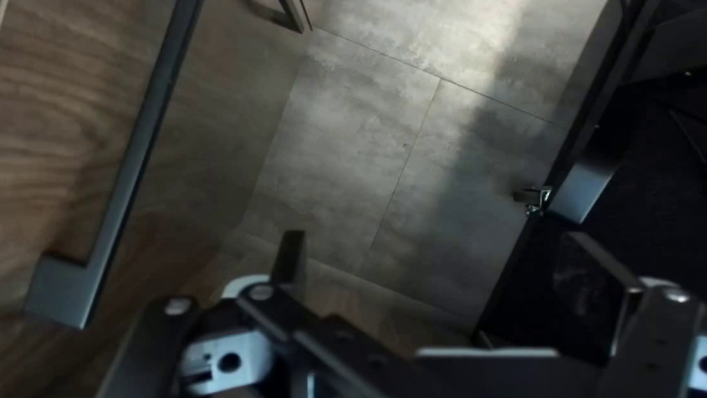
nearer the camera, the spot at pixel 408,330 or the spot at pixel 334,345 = The spot at pixel 334,345
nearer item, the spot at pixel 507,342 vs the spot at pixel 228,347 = The spot at pixel 228,347
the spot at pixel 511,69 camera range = 38.3 in
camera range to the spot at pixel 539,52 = 38.1 in
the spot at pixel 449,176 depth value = 39.5 in
